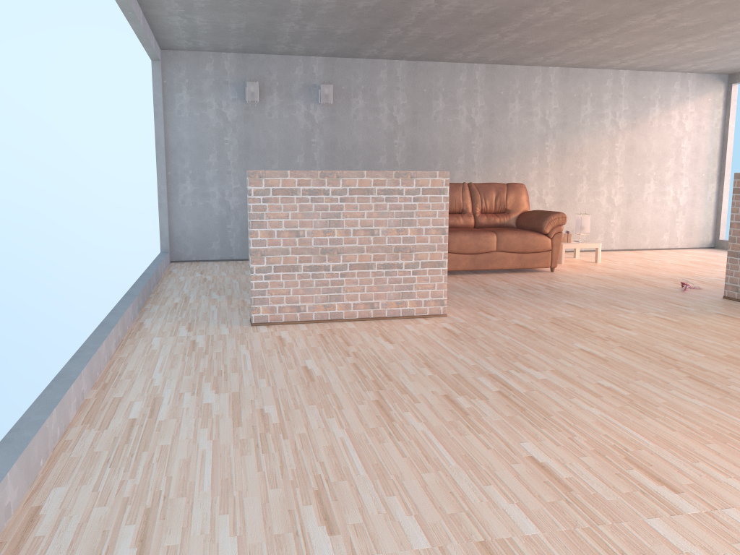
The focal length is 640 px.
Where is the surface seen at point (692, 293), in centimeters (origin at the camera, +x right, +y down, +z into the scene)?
(288, 14, 572)

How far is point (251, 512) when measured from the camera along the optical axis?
6.37 feet

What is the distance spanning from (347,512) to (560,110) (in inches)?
304

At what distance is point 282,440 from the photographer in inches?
97.6

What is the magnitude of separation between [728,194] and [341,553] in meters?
9.37

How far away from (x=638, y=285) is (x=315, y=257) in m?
3.38

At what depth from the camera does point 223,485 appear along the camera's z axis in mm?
2110

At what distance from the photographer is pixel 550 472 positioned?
7.26 feet

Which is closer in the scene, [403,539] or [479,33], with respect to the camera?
[403,539]

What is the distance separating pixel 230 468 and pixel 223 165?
5.99 meters

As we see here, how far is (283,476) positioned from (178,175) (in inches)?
240

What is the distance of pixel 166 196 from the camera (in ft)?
24.8

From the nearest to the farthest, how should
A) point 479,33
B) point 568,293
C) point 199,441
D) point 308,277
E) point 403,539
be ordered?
point 403,539
point 199,441
point 308,277
point 568,293
point 479,33

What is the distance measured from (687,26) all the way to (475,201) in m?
2.71

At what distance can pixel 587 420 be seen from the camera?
8.81ft

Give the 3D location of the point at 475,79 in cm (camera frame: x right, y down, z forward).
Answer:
(135, -255, 825)

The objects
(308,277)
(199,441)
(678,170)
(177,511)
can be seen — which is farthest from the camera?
(678,170)

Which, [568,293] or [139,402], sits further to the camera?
[568,293]

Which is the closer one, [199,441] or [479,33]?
[199,441]

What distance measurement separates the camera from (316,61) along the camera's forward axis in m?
7.79

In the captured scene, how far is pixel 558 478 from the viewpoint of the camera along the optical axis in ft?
7.10

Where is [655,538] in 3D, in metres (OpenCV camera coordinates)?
(0.80, 0.74, 1.81)

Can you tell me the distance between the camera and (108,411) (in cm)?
278
